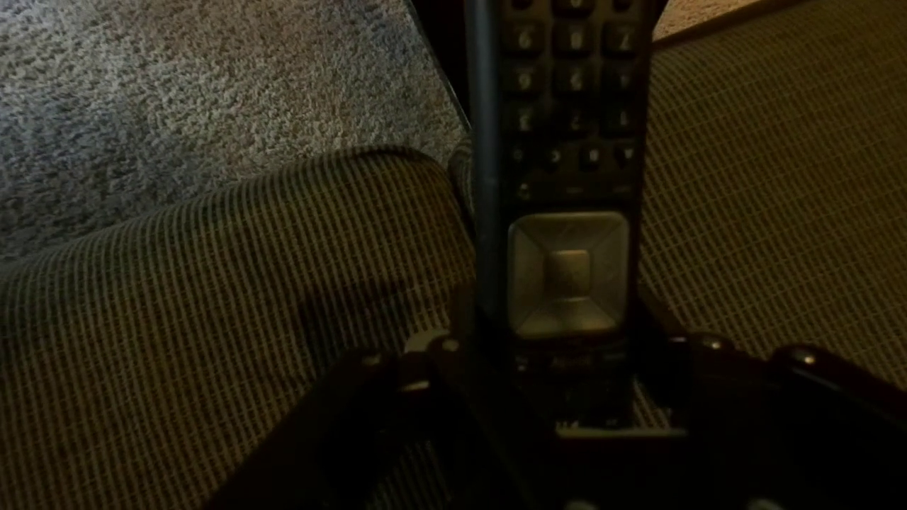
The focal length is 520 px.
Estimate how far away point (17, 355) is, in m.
0.268
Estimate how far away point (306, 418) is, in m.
0.099
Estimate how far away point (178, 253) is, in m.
0.286
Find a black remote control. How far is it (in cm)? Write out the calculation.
Position in the image: (558, 50)
Edges: (473, 186), (642, 186)
Span in the image = 642 - 473 = 169 px
True span ≈ 4.5 cm
Distance = focal length × true span / span in the image = 520 × 4.5 / 169 = 13.8 cm
